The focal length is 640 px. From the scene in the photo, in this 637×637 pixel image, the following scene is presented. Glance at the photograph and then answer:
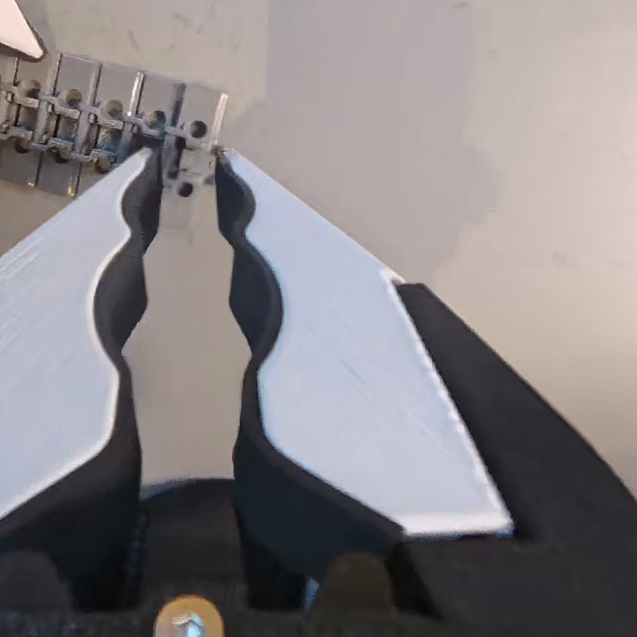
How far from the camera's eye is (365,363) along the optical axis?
0.086 metres

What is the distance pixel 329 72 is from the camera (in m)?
0.159

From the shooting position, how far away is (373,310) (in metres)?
0.094

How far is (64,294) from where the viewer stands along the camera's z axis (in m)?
0.087

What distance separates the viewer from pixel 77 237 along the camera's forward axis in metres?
0.098

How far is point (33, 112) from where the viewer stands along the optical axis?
158 millimetres

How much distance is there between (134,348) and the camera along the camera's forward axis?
0.183 m

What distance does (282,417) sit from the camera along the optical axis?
3.06 inches

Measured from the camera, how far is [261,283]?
3.98 inches
